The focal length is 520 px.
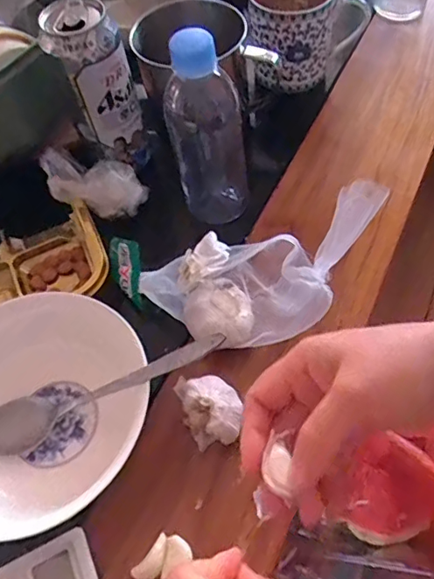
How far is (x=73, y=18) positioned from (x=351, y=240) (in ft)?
0.96

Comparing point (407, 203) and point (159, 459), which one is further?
point (407, 203)

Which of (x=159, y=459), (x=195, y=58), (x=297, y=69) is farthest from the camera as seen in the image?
(x=297, y=69)

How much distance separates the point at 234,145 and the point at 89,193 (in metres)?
0.14

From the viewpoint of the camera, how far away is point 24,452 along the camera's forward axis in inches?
15.64

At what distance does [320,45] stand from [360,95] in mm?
82

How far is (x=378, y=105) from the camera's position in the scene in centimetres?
56.8

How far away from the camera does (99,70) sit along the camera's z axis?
42.2 centimetres

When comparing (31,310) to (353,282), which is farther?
(353,282)

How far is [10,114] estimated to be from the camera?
1.577ft

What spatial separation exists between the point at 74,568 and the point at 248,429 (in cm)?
15.4

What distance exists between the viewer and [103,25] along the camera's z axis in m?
0.41

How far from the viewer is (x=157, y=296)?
43.1 cm

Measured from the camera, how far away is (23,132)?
1.627 ft

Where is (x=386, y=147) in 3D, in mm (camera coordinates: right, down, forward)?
(182, -153, 532)

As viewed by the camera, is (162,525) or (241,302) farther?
(241,302)

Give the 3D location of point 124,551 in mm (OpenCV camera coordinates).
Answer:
(-59, 169, 363)

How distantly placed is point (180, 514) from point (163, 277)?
174mm

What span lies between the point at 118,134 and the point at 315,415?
0.33 meters

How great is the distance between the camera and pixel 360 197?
462 millimetres

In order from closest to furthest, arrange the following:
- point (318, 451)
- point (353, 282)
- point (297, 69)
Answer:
point (318, 451) < point (353, 282) < point (297, 69)

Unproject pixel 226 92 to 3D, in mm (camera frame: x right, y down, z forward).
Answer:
(7, -155, 393)

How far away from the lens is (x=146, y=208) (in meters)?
0.59
